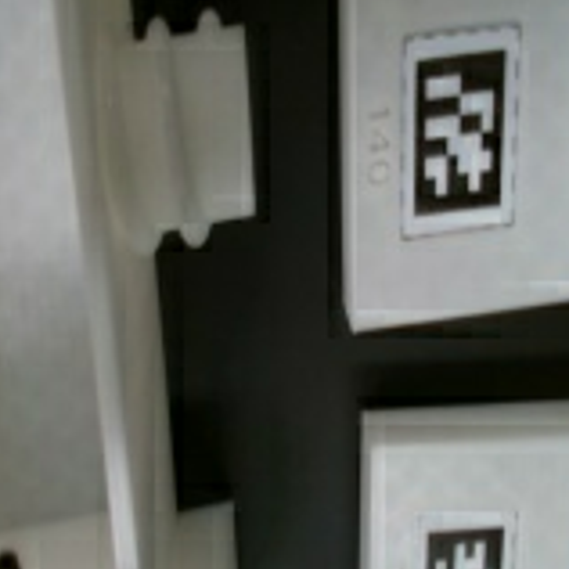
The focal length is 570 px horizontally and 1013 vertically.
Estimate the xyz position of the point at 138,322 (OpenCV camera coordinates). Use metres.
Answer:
(-0.030, 0.004, 0.118)

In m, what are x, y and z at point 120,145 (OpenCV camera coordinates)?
(-0.028, -0.013, 0.097)

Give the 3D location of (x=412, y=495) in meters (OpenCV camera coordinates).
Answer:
(0.032, 0.030, 0.143)

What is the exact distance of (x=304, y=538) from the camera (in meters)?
0.16

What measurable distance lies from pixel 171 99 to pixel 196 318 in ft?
0.17

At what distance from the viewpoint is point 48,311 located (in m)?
0.14

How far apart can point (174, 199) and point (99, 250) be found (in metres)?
0.01

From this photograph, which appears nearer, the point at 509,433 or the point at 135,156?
the point at 135,156

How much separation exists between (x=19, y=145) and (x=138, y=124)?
51 millimetres

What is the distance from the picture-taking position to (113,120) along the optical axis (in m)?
0.10

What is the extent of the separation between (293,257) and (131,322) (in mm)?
46

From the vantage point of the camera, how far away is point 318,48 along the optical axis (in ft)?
0.44

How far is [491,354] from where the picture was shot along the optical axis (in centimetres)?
15.1

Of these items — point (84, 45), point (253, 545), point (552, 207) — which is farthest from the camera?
point (253, 545)

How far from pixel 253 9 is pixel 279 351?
4.8 cm

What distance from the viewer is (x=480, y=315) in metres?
0.15

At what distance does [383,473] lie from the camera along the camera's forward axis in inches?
5.58

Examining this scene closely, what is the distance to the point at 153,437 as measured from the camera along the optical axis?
0.13m

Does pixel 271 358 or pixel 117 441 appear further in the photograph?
pixel 271 358

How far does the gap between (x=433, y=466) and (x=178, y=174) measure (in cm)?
8.0

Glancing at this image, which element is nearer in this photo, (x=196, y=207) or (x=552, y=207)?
(x=196, y=207)

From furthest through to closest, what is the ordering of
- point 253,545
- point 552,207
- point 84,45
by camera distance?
point 253,545
point 552,207
point 84,45

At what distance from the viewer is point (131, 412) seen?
0.11 m
